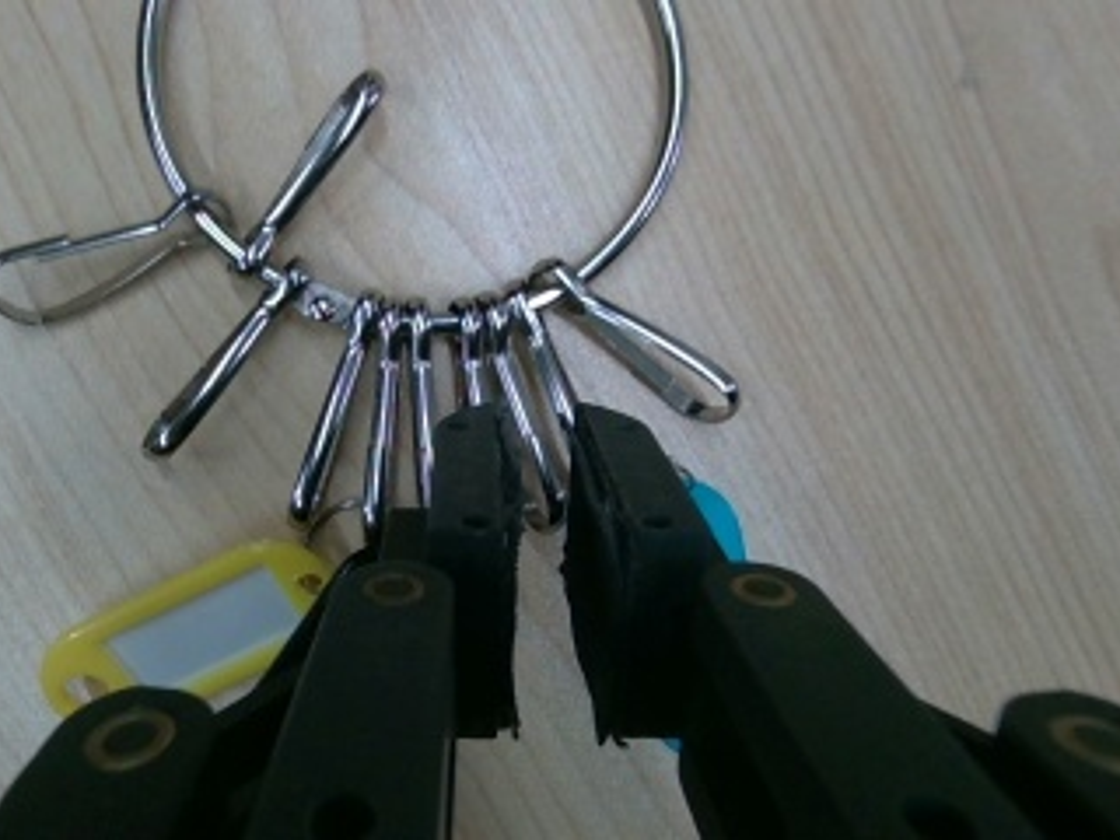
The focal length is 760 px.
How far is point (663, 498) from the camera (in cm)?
8.0
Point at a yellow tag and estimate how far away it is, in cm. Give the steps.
Pixel: (190, 638)
Edges: (53, 704), (332, 572)
Apparent span = √((332 − 53)² + (704 − 572)²) = 309 px
Real span ≈ 4.9 cm
Distance = focal length × real span / apparent span = 760 × 4.9 / 309 = 12.1 cm
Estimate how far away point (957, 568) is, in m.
0.131
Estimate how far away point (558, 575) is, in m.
0.124
